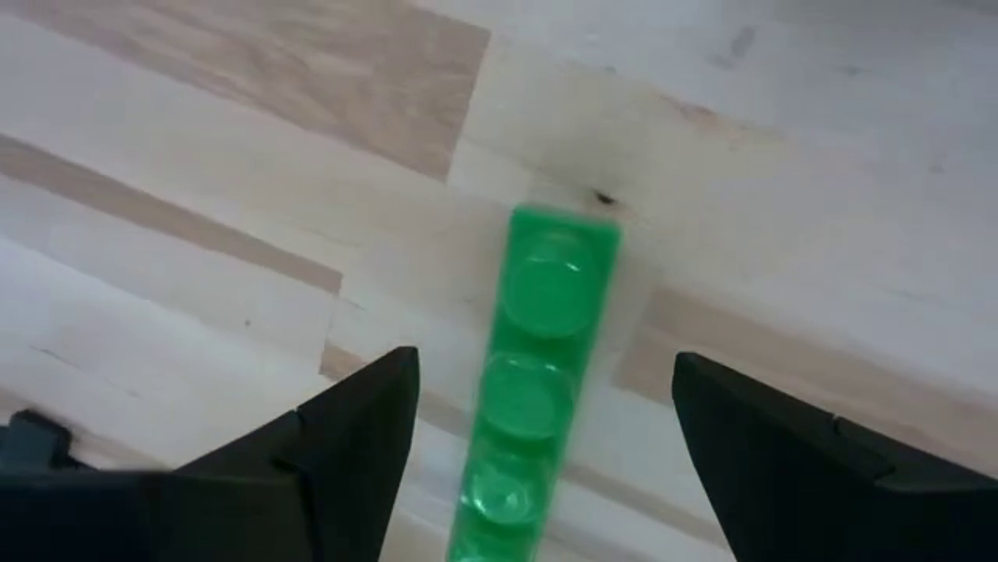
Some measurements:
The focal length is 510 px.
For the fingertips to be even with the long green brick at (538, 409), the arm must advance 22mm.
